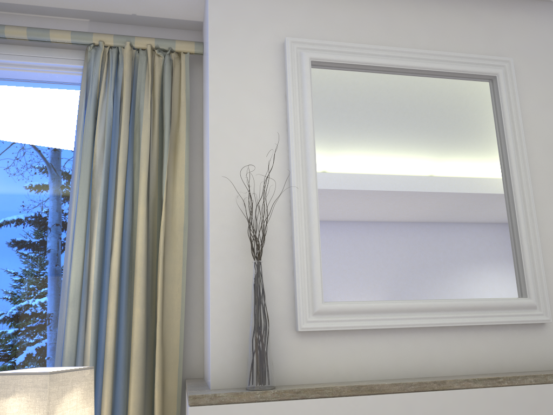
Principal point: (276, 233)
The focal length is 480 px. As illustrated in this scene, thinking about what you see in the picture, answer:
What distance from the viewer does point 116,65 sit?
1790mm

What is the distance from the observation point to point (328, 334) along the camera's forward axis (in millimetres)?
1411

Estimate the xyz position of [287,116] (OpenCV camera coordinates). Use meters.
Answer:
(0.03, -0.37, 1.53)

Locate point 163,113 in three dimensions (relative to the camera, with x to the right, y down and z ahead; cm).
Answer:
(-42, -44, 177)

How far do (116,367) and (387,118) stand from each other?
4.00 ft

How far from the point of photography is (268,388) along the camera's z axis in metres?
1.25

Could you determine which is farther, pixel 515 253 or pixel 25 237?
pixel 25 237

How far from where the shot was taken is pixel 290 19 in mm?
1609

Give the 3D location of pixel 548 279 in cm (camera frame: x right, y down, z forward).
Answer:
(91, 16, 160)

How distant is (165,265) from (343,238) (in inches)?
24.9

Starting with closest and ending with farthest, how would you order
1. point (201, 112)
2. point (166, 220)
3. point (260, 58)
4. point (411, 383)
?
point (411, 383)
point (260, 58)
point (166, 220)
point (201, 112)

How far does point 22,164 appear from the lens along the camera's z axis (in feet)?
5.87

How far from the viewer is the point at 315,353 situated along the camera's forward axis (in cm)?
139

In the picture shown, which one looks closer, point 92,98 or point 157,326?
point 157,326

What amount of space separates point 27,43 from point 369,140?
1.33m

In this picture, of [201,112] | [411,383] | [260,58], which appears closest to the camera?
[411,383]

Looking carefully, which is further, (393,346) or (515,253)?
(515,253)

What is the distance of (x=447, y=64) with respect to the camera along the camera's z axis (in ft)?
5.46

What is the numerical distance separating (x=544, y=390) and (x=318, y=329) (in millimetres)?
687

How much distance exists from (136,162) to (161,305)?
1.70 feet

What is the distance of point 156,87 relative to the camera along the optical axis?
179 cm

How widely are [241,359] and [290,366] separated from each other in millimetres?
143

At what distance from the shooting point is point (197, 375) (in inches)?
66.2
